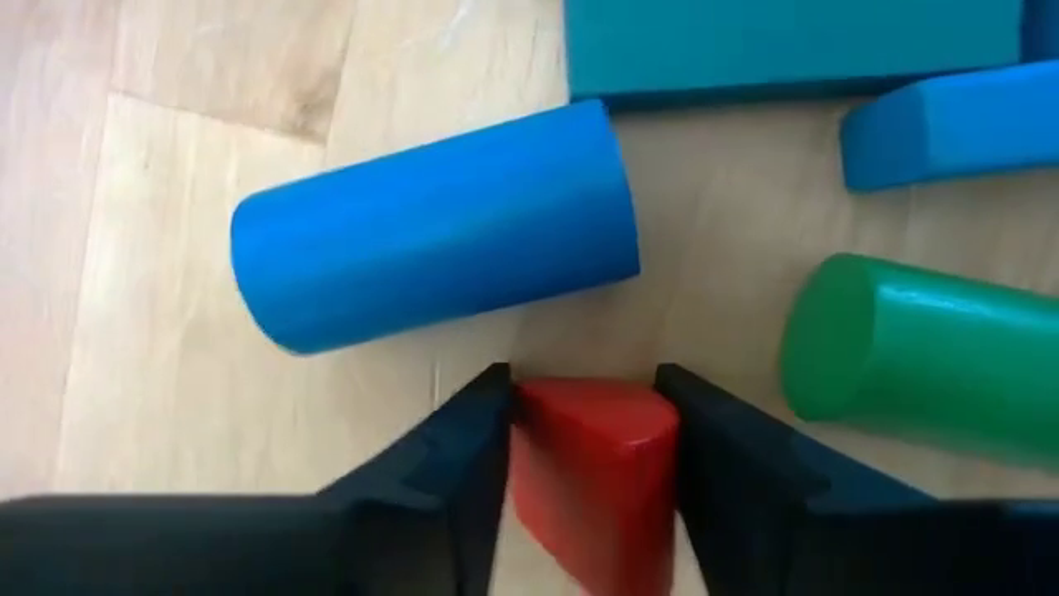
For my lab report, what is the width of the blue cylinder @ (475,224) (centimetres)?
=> Roughly 2.7 cm
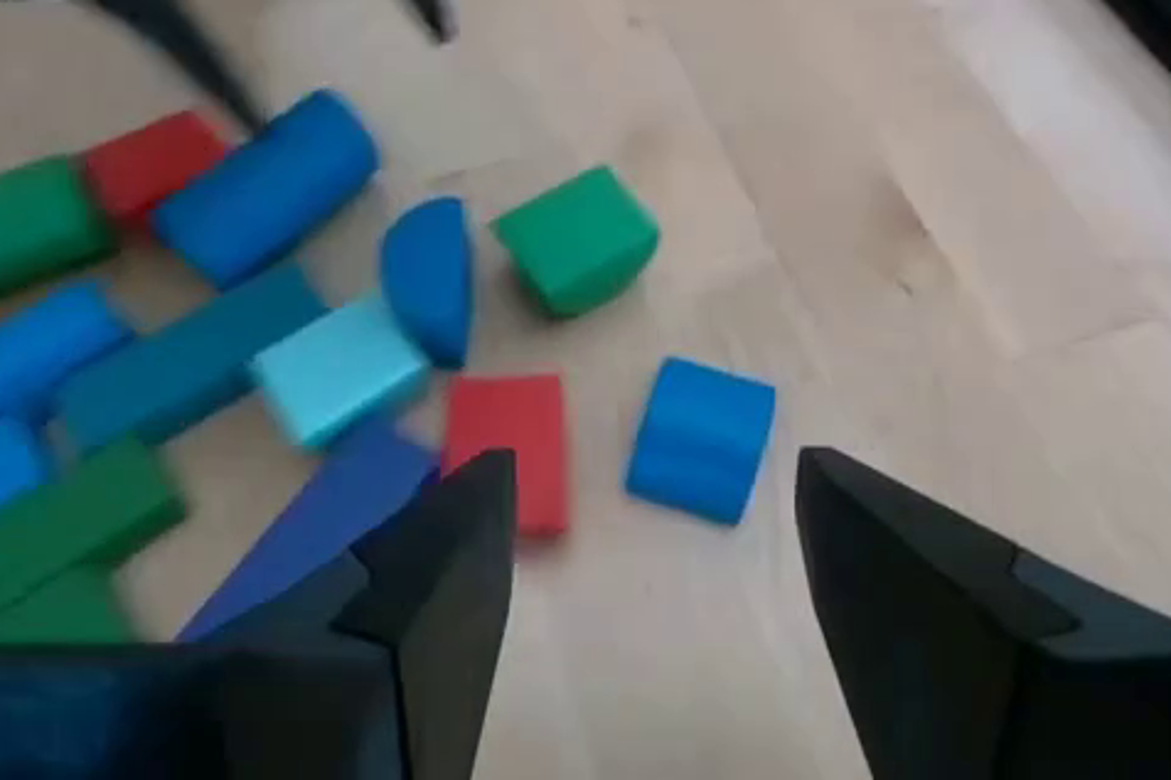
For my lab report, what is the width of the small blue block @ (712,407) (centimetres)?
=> Roughly 2.8 cm
